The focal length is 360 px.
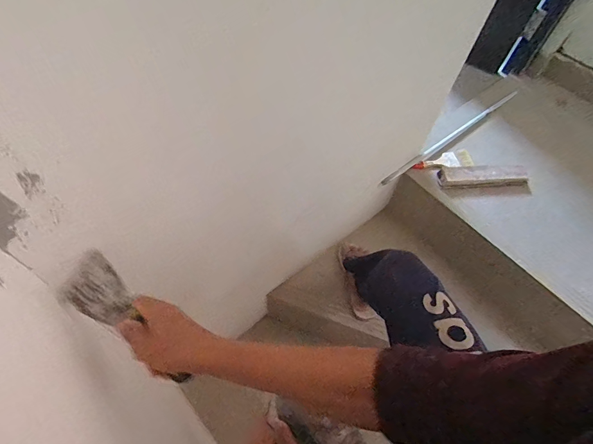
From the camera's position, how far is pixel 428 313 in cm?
53.7

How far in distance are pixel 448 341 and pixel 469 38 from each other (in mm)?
595

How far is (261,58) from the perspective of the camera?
0.829m

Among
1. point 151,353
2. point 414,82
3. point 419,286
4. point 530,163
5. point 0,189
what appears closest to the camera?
point 0,189

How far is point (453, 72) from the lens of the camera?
2.637ft

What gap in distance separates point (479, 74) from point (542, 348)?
33.97 inches

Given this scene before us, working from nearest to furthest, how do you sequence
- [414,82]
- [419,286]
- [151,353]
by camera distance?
[151,353] → [419,286] → [414,82]

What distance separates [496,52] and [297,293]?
0.929 m

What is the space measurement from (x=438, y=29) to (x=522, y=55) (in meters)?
0.400

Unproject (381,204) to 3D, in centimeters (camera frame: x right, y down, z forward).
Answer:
(23.8, -4.8, 100.2)

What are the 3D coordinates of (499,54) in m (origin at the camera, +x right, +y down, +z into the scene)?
(0.607, -0.500, 1.071)

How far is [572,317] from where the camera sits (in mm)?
824

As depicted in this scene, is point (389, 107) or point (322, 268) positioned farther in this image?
point (322, 268)

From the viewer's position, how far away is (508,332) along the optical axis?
3.173ft

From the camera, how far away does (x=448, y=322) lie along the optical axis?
0.523 meters

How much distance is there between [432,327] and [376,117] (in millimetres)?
556

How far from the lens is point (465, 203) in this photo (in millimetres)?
934

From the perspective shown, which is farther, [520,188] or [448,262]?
[448,262]

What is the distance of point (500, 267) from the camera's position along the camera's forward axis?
2.966ft

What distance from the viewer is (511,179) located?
3.053 feet

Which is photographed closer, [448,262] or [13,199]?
[13,199]

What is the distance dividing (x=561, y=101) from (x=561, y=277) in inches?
19.57

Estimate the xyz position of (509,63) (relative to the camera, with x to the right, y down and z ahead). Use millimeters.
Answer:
(627, -466, 1056)
